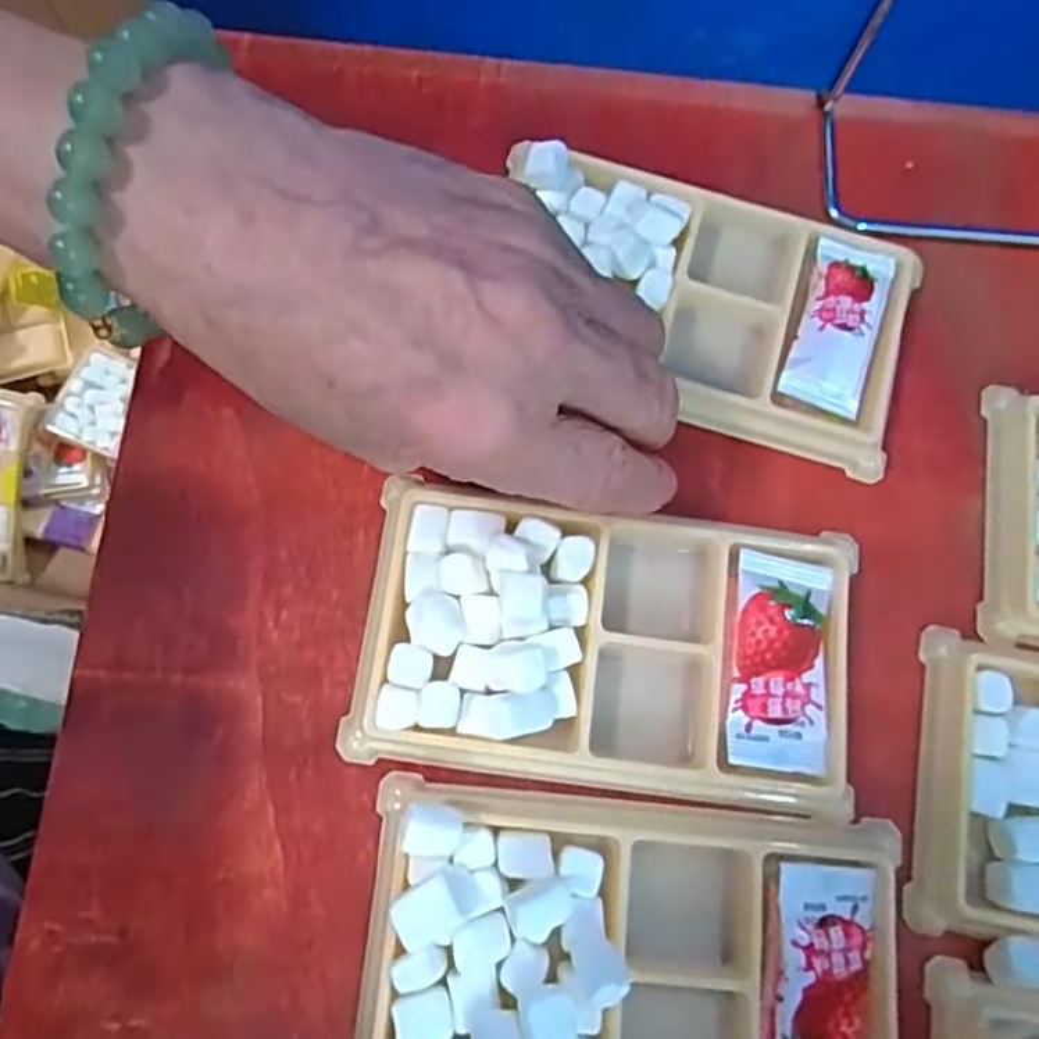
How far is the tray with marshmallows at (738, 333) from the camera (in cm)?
25.9
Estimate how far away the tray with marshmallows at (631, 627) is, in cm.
22.5
